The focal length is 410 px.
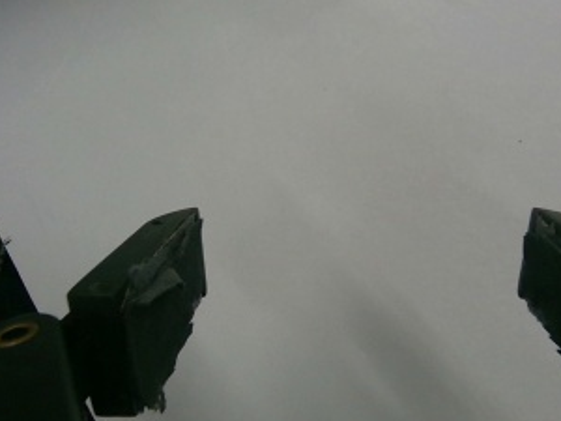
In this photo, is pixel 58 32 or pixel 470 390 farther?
pixel 58 32

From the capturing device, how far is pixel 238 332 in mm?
163

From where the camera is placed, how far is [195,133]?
0.702 ft

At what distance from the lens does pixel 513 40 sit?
21.6 centimetres

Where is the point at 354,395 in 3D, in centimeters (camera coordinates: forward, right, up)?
(14.5, 2.7, -6.7)

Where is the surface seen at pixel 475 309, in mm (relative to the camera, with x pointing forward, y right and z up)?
(152, 77, -39)

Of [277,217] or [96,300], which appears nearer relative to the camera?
[96,300]

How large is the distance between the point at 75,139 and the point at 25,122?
3.4 centimetres

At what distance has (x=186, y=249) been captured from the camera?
0.09 metres

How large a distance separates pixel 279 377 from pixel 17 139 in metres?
0.19

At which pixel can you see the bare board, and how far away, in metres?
(350, 130), 0.202 metres

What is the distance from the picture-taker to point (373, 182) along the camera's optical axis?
0.609 ft

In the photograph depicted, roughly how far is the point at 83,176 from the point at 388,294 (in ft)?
0.51

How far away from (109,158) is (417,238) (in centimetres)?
15.6

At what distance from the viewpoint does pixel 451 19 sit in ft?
0.76

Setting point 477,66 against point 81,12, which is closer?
point 477,66

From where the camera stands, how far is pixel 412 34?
228mm

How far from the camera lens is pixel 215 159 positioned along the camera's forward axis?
20.5 cm
